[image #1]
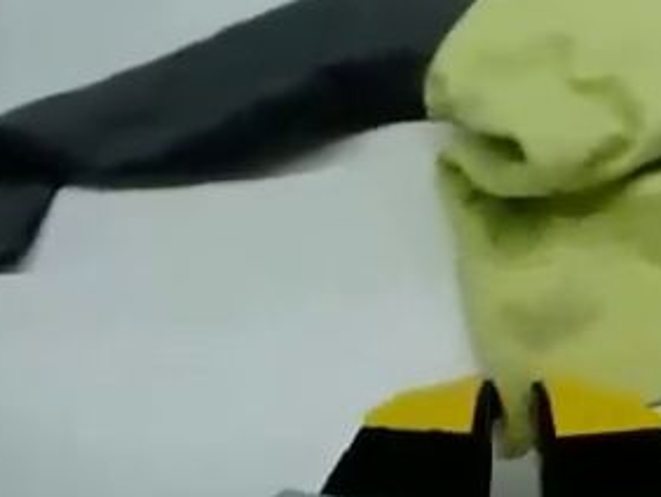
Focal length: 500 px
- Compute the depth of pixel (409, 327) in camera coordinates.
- Maybe 14.9 cm.
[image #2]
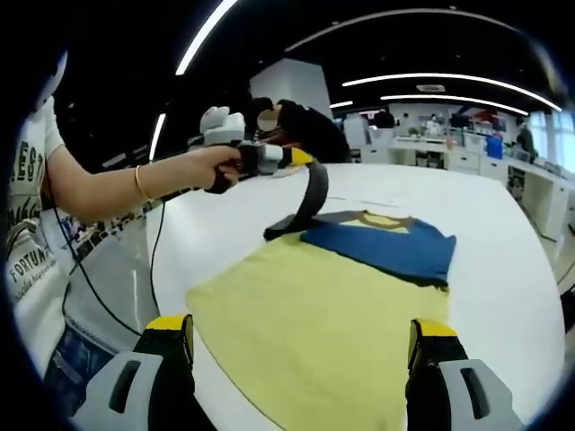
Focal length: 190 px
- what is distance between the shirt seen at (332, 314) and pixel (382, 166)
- That's roughly 91.3 cm.
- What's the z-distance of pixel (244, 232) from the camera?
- 50.0 cm from the camera.
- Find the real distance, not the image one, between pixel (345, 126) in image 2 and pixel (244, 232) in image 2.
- Roughly 233.3 cm in a straight line.
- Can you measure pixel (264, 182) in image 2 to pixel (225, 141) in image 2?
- Somewhere around 78.8 cm.
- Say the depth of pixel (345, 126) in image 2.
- Close to 221.6 cm.
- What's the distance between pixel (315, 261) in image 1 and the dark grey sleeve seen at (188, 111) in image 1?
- 10.8 cm or so.
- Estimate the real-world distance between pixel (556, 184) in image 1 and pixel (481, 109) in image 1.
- My estimate is 4.5 cm.
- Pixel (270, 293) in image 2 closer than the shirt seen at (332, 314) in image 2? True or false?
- false
